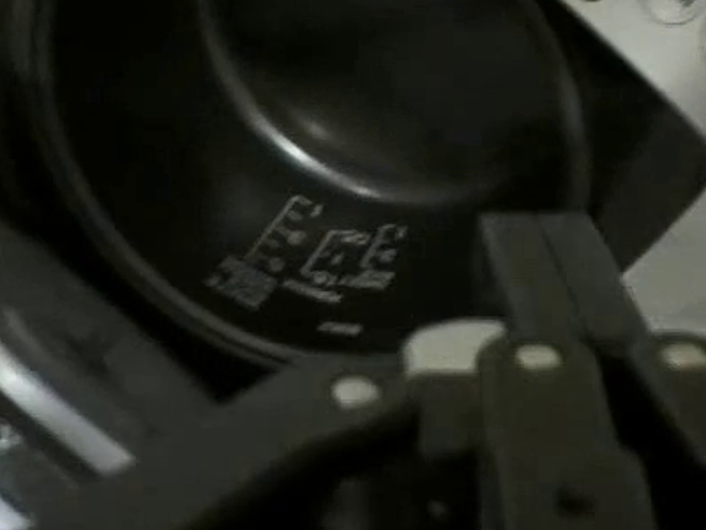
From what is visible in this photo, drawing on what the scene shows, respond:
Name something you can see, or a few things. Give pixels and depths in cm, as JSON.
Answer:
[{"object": "rice cooker", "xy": [318, 34], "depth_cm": 42.7}]

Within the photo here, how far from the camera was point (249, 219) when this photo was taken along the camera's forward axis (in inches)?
17.67

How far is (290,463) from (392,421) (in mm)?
13

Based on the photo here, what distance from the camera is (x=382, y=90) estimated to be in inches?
16.99

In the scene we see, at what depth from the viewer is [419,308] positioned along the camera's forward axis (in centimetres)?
43.8

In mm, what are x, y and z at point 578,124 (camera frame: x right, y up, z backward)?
(66, 41, -380)

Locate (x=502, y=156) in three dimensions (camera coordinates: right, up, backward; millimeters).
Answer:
(49, 36, -425)

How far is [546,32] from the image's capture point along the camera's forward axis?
36.4cm

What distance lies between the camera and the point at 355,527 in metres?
0.123

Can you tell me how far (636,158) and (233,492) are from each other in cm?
29.6

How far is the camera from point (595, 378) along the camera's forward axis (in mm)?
127

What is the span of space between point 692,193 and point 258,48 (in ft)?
0.494

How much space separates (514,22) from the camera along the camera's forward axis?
1.242 ft

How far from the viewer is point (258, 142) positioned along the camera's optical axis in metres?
0.448
